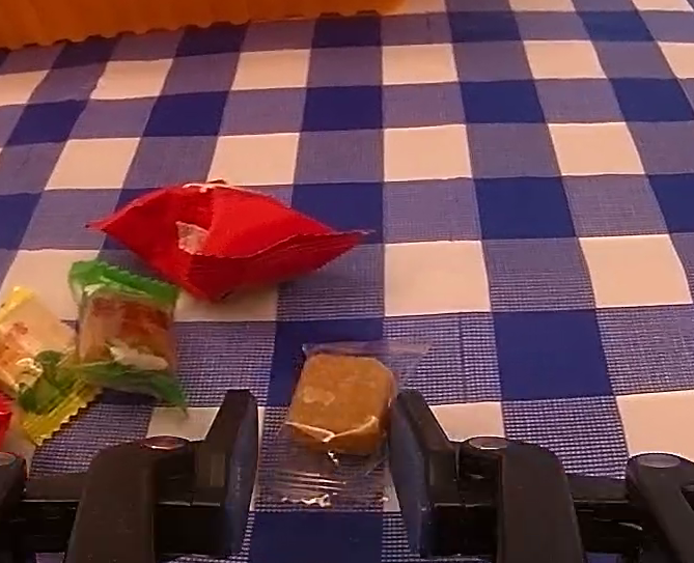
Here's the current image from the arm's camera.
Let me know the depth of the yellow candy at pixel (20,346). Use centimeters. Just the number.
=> 18.4
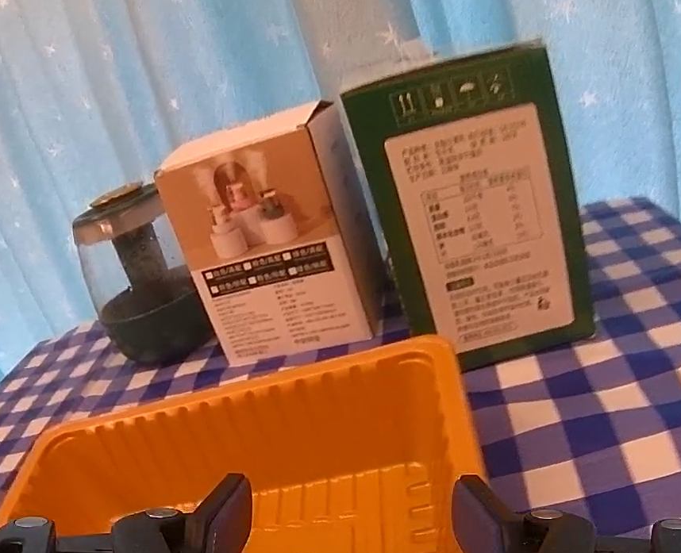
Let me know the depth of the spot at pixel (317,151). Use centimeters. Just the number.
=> 43.4
